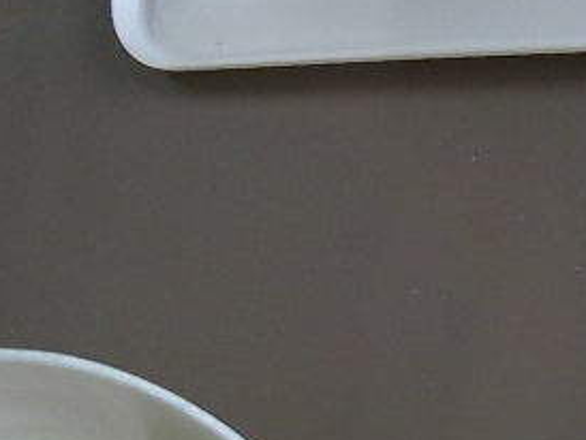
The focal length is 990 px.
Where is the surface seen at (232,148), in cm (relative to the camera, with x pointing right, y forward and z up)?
(-2.6, 43.0, 3.0)

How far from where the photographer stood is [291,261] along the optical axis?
0.407m

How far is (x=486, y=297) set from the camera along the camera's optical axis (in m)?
0.366

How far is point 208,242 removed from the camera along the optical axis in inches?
16.83

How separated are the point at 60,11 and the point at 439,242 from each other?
8.81 inches

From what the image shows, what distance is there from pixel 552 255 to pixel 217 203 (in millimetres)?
147

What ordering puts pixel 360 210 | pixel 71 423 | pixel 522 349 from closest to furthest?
pixel 71 423 → pixel 522 349 → pixel 360 210

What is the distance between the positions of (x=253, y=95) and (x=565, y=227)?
148 millimetres

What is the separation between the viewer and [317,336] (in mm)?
396

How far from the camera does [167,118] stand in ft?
1.472

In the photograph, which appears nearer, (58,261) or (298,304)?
(298,304)

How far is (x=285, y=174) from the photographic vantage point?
0.416 meters

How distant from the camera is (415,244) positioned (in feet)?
1.258

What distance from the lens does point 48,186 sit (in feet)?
1.553

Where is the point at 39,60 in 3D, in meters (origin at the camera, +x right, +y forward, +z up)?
(-0.119, 0.489, 0.074)

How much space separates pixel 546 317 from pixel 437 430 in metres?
0.060

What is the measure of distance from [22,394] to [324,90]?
0.797ft

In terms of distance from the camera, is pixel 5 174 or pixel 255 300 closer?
pixel 255 300

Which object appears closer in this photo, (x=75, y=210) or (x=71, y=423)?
(x=71, y=423)

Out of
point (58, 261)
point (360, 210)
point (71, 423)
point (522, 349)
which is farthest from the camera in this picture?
point (58, 261)

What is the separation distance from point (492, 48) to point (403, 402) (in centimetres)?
13.8

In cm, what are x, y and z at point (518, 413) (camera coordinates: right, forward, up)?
(8.3, 35.3, -7.1)

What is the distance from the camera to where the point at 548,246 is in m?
0.359
